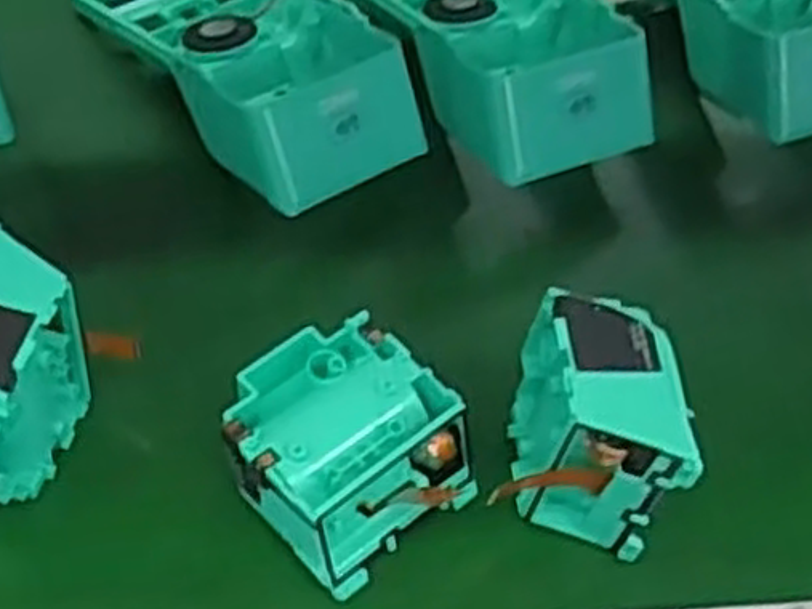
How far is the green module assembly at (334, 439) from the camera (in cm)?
41.9
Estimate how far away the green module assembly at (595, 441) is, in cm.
40.9
